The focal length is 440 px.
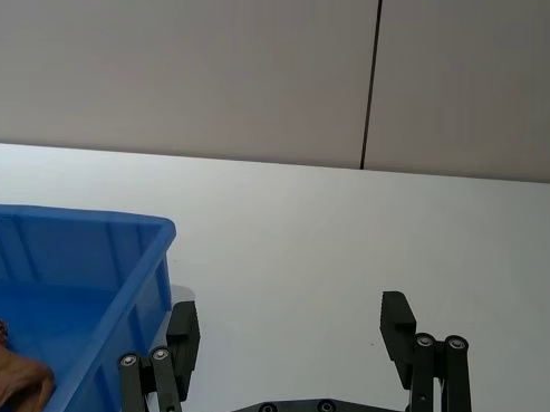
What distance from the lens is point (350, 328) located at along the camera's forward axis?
0.33m

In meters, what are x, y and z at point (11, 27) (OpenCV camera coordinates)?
(-0.323, -0.219, 0.530)

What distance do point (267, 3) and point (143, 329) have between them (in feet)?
1.21

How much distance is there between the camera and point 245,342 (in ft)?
1.04

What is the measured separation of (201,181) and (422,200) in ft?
0.83

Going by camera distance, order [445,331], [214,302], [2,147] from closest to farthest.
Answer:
[445,331], [214,302], [2,147]

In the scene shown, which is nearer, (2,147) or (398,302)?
(398,302)

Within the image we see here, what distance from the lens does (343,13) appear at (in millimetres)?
472

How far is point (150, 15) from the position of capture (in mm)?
503

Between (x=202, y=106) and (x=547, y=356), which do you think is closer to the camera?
(x=547, y=356)

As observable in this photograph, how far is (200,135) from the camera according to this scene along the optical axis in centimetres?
57.5

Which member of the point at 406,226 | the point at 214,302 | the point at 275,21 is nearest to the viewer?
the point at 214,302

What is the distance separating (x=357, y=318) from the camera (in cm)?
33.7

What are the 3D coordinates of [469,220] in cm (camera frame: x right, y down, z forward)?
(19.8, 1.5, 44.7)

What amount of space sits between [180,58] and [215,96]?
61 mm

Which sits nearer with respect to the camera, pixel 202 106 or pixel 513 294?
pixel 513 294

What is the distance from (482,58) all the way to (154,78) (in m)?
0.38

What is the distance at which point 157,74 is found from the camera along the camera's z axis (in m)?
0.54

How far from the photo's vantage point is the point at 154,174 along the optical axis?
53.3 cm

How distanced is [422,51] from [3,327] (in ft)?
1.52

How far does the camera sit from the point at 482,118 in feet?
1.67

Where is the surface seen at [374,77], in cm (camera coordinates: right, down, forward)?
(11.4, -14.8, 50.2)

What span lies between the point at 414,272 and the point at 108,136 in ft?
1.42
